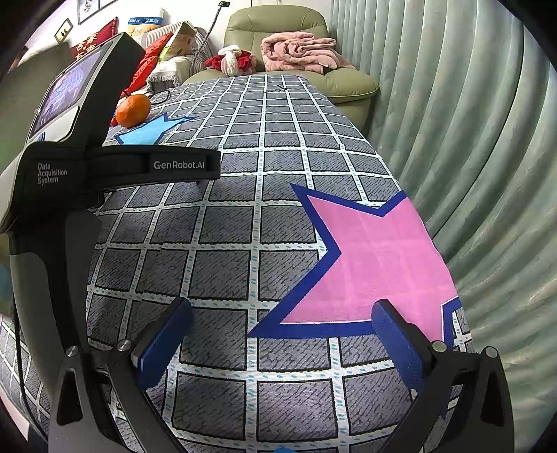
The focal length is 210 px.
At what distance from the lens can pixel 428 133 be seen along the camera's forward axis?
0.578m

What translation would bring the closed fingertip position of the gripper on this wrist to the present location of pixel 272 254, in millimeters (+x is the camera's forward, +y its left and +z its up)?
(4, 6, 26)

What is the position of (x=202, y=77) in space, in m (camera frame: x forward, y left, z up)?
(0.792, 0.388, 0.793)

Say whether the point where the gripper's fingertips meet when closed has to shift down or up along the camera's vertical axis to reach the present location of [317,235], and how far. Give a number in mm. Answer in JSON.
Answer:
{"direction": "up", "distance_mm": 39}

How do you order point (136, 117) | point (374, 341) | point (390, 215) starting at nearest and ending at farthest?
point (374, 341), point (390, 215), point (136, 117)

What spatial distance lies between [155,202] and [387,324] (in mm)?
191

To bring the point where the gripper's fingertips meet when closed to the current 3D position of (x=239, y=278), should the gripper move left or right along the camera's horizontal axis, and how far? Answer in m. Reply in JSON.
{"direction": "left", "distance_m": 0.025}

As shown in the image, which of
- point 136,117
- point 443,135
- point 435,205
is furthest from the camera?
point 435,205

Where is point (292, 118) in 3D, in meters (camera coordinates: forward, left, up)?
(0.260, -0.016, 0.162)

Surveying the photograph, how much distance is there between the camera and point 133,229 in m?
0.145

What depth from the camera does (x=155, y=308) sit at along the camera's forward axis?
0.109 metres

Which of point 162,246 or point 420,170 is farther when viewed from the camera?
point 420,170

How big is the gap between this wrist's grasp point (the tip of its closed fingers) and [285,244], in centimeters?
3.3

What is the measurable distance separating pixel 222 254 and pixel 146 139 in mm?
250

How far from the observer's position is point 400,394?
0.249 feet

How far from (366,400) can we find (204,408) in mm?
79

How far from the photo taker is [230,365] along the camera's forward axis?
0.300 feet

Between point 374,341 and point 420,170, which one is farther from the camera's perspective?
point 420,170

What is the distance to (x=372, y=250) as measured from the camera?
0.438 feet

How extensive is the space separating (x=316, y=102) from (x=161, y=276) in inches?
13.58

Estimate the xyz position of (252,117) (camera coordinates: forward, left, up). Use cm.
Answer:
(26.3, 4.0, 16.7)

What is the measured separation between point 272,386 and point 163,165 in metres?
0.121

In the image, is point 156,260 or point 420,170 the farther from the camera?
point 420,170

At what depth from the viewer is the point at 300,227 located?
0.146 meters

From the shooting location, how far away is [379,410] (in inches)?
2.84

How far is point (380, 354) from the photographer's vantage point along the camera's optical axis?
0.302ft

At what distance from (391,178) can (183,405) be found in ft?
0.772
